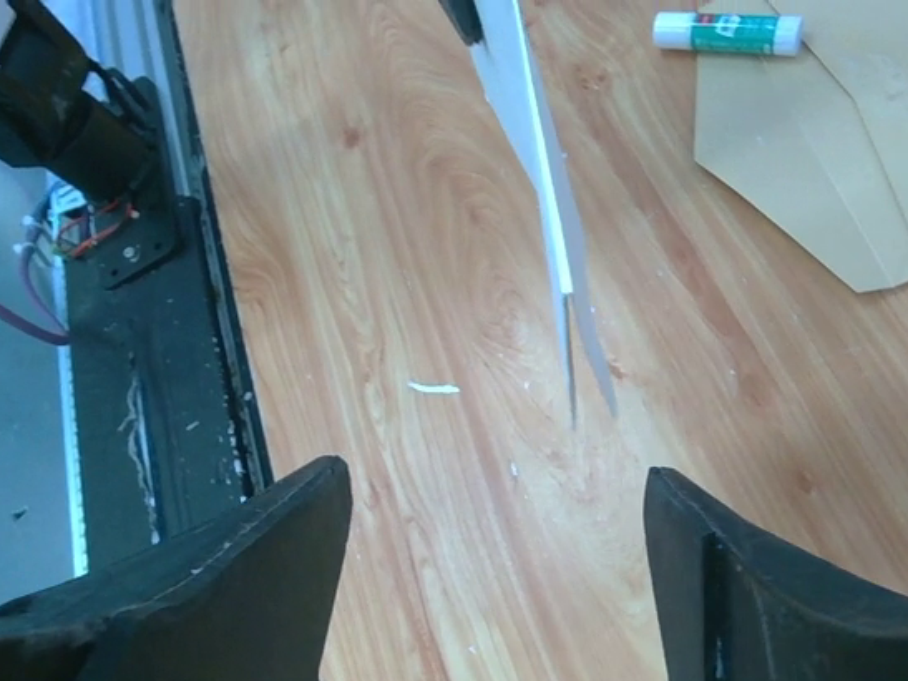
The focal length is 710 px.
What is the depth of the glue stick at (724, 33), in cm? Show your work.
Physical span: about 8.3 cm
Opposite edges: (653, 31), (800, 36)
Span in the image = sqrt((800 - 653)^2 + (36 - 31)^2) = 147 px
Depth = focal length * physical span / span in the image = 710 * 8.3 / 147 = 40.1 cm
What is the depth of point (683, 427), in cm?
35.0
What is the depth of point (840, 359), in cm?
33.5
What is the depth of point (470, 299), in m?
0.417
